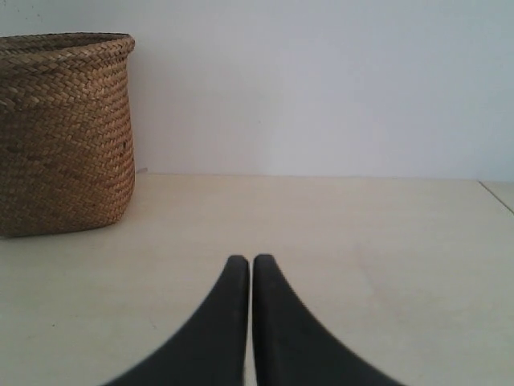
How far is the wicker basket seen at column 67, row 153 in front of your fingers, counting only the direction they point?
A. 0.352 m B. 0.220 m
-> A.
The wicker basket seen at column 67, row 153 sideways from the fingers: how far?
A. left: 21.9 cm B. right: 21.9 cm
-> A.
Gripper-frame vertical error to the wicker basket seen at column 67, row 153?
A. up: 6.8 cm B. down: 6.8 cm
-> B.
